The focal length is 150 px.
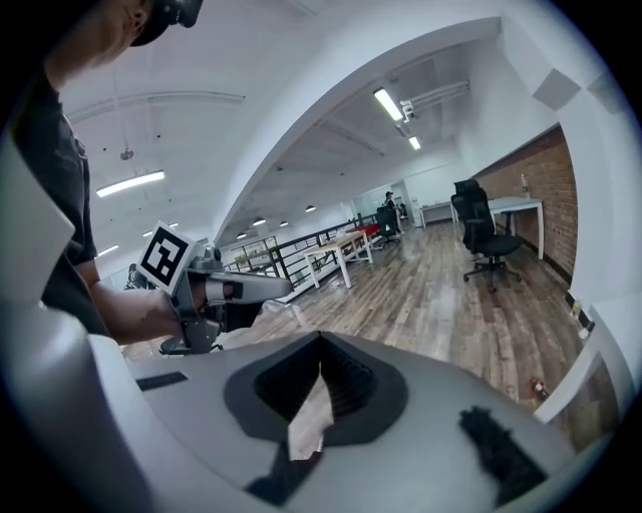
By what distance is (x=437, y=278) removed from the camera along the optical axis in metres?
1.729

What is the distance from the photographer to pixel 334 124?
3004mm

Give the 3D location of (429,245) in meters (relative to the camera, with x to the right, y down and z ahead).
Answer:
(2.443, -0.213, 3.003)

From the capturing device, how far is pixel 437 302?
4.317ft

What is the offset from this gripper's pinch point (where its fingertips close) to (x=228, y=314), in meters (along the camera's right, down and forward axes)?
(-0.124, 0.029, 0.077)

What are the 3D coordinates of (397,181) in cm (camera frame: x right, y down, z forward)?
(310.8, -302.4, 547.4)

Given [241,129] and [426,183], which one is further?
[426,183]

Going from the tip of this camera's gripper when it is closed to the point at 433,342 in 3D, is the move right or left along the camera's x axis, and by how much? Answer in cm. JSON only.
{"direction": "right", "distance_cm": 86.9}

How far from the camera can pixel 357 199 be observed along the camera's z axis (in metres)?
5.832

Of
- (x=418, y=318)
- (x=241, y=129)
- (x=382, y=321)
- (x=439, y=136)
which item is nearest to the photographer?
(x=418, y=318)

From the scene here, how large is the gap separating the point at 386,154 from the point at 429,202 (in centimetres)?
264.8

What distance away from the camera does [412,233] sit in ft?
15.255

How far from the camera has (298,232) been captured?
5.476m

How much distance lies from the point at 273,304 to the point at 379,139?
584.9 cm

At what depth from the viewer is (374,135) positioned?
3920 millimetres

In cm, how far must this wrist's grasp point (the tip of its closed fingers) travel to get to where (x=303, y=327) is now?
186.7

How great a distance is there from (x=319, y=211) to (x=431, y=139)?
5084 mm

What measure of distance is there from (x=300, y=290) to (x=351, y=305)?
131.8 cm

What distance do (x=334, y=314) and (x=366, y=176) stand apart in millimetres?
5825

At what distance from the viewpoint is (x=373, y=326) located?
4.508 feet

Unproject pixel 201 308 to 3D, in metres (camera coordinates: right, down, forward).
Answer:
(-0.146, 0.064, 0.148)

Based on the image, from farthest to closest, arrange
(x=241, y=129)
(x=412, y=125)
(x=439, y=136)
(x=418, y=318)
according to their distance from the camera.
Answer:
(x=439, y=136), (x=412, y=125), (x=241, y=129), (x=418, y=318)

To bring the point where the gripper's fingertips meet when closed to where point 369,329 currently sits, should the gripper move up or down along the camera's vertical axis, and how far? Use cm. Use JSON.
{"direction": "down", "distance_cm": 66.9}

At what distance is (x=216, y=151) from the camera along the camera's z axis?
2.245 m

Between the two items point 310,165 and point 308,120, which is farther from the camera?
point 310,165

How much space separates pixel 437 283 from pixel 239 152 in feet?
12.057
